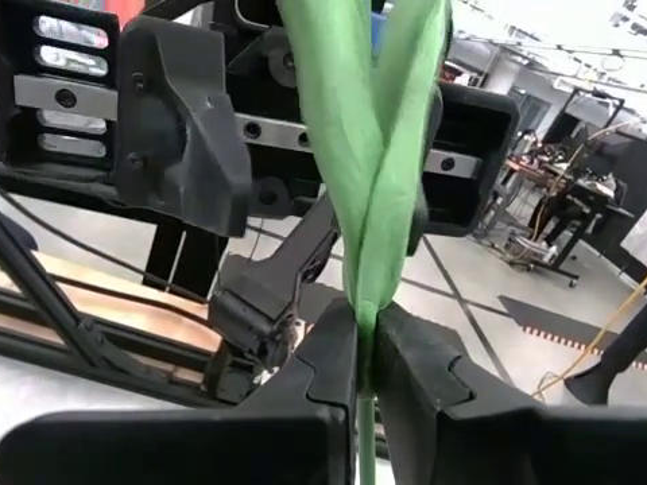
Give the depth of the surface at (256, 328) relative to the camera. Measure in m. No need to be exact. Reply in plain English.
The depth of the surface at (256, 328) is 0.4 meters.

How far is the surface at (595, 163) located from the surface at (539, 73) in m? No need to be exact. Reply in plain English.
From the surface at (595, 163) to the surface at (539, 73) it is 1.2 meters.

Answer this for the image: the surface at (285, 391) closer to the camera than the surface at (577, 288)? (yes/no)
Yes

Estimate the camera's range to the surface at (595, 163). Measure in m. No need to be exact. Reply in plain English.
The surface at (595, 163) is at a depth of 4.3 meters.

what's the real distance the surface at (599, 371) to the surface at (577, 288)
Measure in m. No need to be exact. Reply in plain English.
Going straight from the surface at (599, 371) to the surface at (577, 288) covers 2.1 meters.

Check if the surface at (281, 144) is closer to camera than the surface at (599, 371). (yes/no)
Yes

